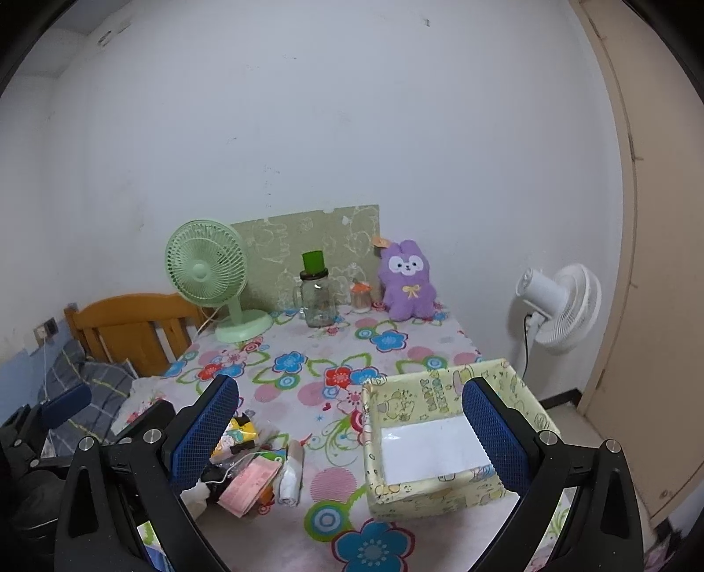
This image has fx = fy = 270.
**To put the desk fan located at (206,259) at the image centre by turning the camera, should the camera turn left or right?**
left

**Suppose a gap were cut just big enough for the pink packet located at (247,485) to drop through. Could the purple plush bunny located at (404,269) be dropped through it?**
no

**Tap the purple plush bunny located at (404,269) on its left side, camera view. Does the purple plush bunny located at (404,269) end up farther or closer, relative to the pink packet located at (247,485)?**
farther

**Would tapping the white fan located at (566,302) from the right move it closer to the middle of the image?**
yes

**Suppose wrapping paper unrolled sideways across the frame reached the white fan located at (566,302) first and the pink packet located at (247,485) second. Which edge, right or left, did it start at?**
right

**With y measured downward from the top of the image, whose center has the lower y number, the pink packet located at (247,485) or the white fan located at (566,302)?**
the white fan

